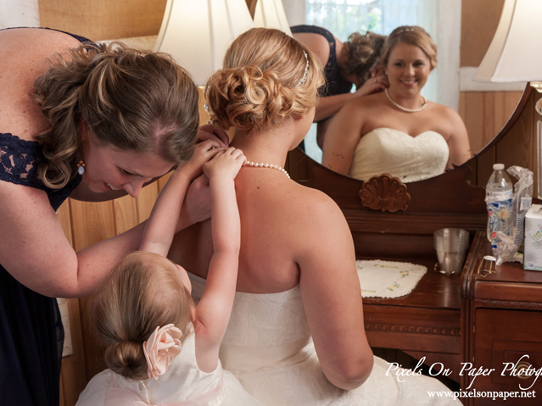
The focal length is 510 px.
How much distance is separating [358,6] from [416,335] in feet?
3.72

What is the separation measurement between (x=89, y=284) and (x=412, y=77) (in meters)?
1.29

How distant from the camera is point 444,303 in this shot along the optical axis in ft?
4.94

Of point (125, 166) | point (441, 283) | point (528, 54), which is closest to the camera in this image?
point (125, 166)

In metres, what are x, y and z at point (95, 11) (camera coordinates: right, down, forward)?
(-0.62, -0.68, 1.81)

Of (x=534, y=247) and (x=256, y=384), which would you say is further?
(x=534, y=247)

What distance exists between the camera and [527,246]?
1.38 m

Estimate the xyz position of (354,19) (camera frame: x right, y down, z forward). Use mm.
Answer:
(297, -657, 1812)

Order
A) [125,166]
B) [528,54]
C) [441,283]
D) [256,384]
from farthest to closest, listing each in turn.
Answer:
[441,283] → [528,54] → [256,384] → [125,166]

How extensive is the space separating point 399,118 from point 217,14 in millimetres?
731

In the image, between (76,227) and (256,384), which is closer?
(256,384)

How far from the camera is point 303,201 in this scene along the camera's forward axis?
36.9 inches

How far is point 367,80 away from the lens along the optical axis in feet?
5.99

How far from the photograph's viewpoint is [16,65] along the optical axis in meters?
0.89

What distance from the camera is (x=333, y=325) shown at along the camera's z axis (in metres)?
0.97

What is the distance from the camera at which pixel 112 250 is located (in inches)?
40.9

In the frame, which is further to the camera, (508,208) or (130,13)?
(130,13)

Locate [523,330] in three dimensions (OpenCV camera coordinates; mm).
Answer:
(668, 336, 1335)

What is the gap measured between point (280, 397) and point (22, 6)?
4.63 ft

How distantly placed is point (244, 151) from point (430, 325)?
85 cm

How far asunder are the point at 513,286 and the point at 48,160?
1.15m

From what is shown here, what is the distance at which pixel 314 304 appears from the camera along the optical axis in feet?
3.20

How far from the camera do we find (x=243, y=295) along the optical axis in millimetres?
1052
